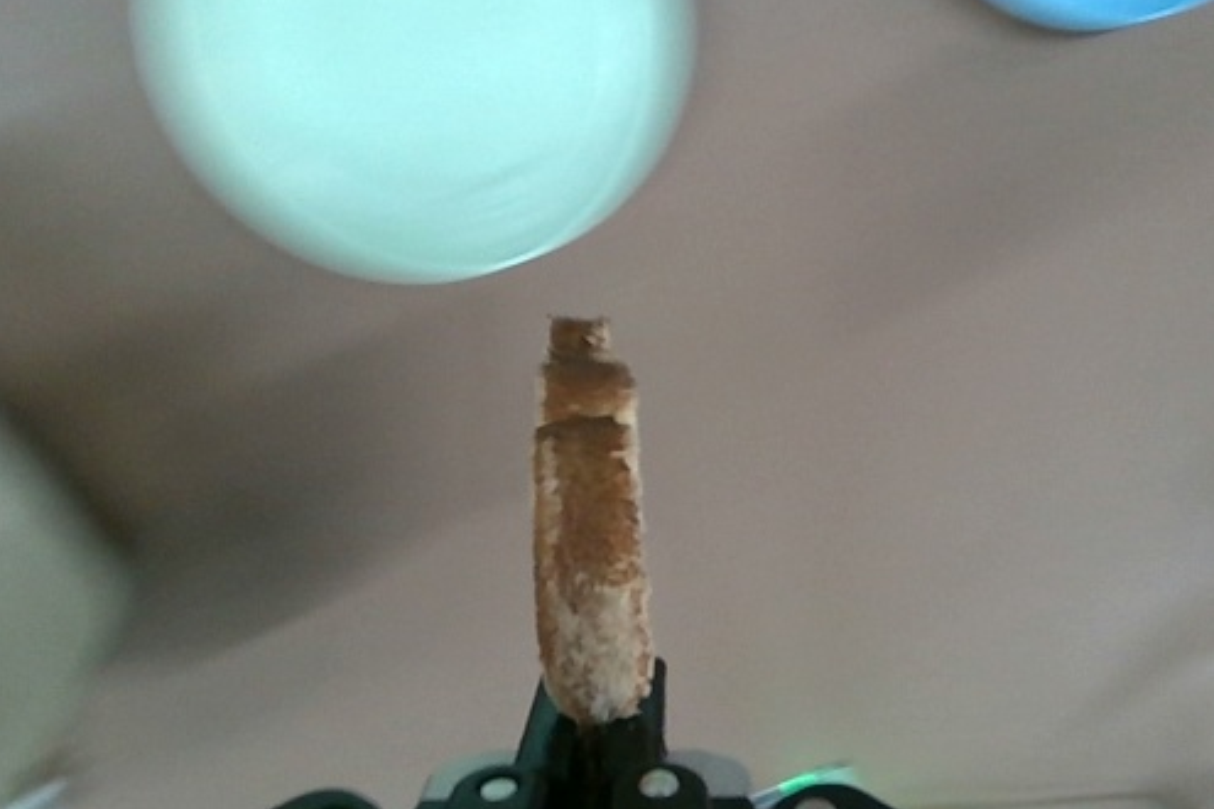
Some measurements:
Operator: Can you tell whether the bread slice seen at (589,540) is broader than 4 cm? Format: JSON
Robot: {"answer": false}
